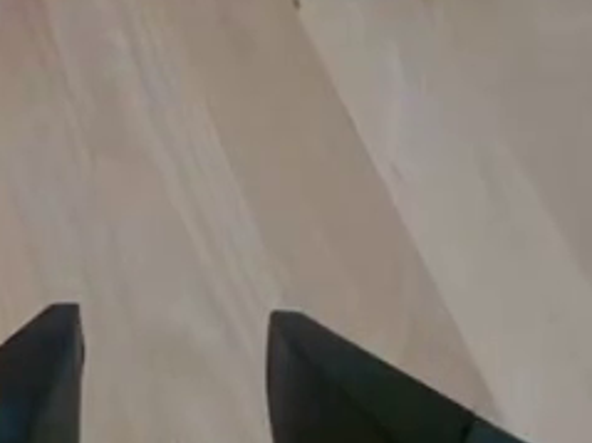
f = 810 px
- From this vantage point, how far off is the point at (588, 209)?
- About 11.5 inches
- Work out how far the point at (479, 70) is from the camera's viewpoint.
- About 12.4 inches
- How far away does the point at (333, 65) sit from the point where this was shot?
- About 12.2 inches
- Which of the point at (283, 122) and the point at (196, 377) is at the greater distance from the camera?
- The point at (283, 122)
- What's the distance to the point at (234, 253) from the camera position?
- About 10.6 inches
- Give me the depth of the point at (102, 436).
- About 9.3 inches
